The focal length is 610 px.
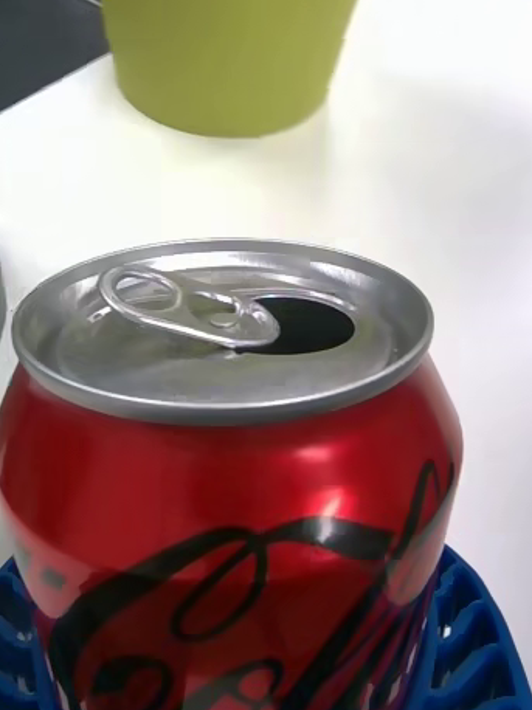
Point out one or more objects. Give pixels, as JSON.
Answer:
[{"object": "can", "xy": [217, 523]}]

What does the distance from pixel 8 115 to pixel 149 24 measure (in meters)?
0.117

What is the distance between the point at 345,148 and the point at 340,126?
24mm

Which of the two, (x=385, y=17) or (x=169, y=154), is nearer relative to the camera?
(x=169, y=154)

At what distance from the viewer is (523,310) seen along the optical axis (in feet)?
1.136

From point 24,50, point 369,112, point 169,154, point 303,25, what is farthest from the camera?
point 24,50

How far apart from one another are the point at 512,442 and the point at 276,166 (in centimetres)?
21.9

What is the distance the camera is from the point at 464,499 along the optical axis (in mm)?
276

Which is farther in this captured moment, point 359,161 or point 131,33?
point 359,161

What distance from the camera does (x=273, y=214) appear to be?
1.198 feet

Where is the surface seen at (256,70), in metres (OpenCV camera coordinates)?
(-0.006, -0.174, 0.367)

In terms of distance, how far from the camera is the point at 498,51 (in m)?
0.508

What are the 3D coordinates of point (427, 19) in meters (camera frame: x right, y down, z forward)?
(0.140, -0.292, 0.527)

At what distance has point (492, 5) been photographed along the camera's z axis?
0.555 m

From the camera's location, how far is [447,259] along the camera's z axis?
361 mm

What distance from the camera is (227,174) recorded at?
0.381 metres

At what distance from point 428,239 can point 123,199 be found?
18.5 cm

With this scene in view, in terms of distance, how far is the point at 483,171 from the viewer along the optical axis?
1.360 feet
